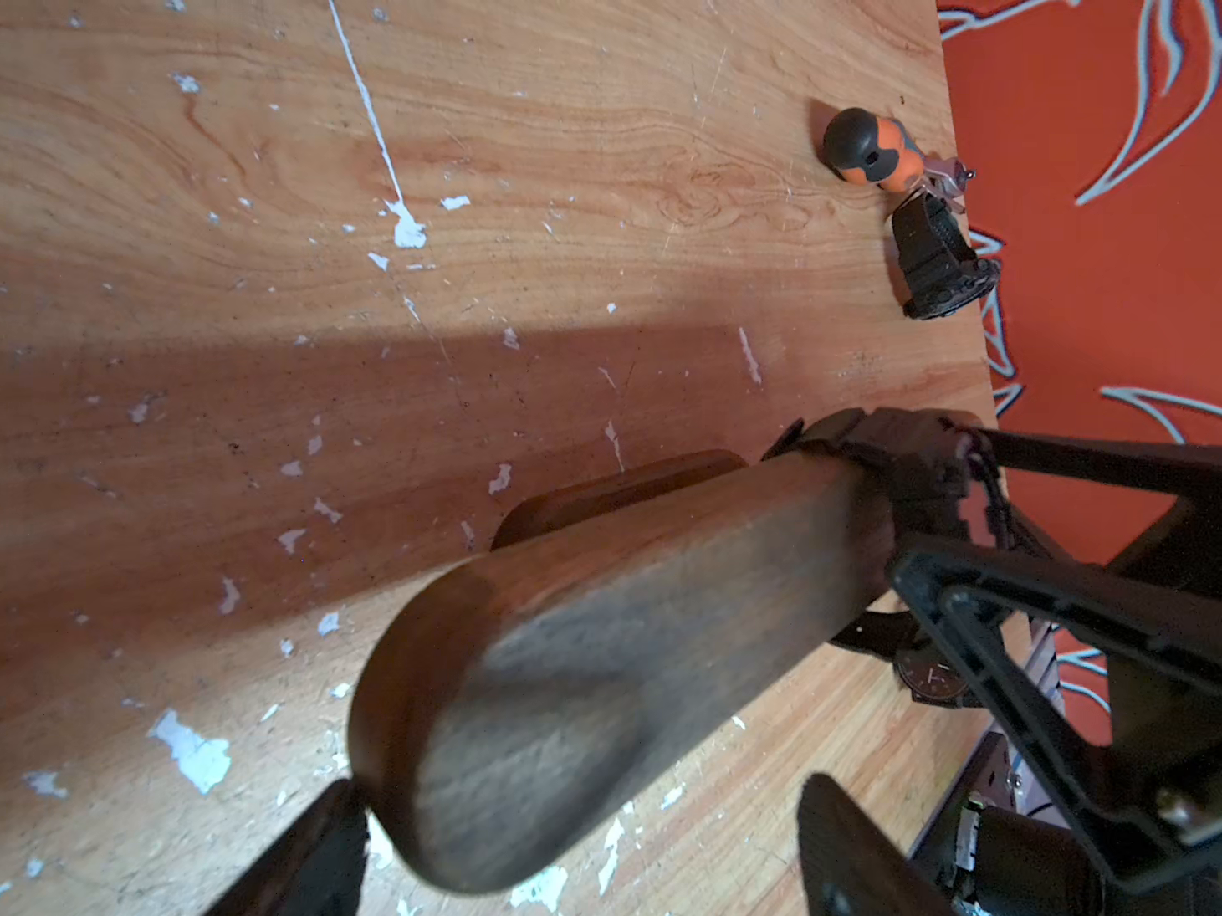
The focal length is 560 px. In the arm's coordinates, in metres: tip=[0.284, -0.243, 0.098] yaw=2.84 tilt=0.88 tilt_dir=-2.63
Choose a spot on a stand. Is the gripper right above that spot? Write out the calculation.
Stand: pixel (632, 625)
Going straight down, the gripper lands at: (578, 803)
Error right in the picture ≈ 0.006 m
Error up in the picture ≈ 0.027 m
Picture right, in the arm's axes = (cos(yaw), sin(yaw)) = (cos(2.84), sin(2.84)) = (-0.955, 0.297)
Picture up, in the arm's axes = (-sin(yaw), cos(yaw)) = (-0.297, -0.955)
Move = error right × picture right + error up × picture up = 0.006 × (-0.955, 0.297) + 0.027 × (-0.297, -0.955) = (-0.014, -0.024) m
Target = tip + move = (0.284, -0.243) + (-0.014, -0.024) = (0.270, -0.267) m
Length of the move = √((-0.014)² + (-0.024)²) = 0.028 m
Lined up (within 0.02 m)? 0.028 ≥ 0.02, so no
